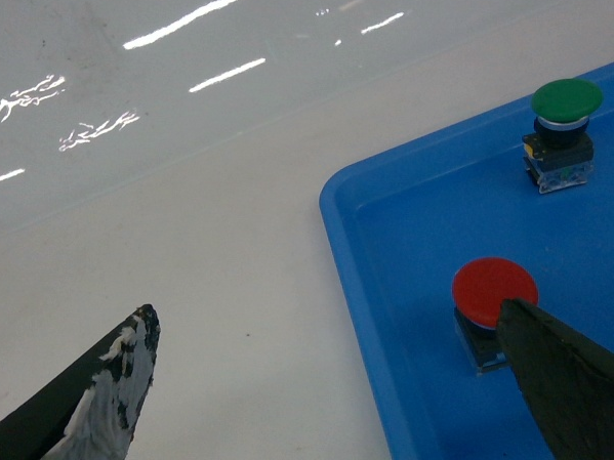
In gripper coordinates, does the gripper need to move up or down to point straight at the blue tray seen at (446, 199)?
For pointing at the blue tray seen at (446, 199), the required vertical shift in the tool frame is down.
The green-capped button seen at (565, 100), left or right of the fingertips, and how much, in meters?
0.161 m right to line up with the green-capped button seen at (565, 100).
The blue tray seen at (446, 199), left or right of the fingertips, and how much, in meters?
0.115 m right to line up with the blue tray seen at (446, 199).
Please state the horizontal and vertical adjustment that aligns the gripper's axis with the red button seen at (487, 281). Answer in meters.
To center the red button seen at (487, 281) on the tool axis, the gripper moves 0.086 m right and 0.055 m down.
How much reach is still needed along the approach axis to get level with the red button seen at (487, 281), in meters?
Estimated 0.083 m.
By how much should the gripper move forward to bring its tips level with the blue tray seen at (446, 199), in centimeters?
The blue tray seen at (446, 199): 22.1 cm.
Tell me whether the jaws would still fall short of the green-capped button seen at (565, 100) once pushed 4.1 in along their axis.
yes
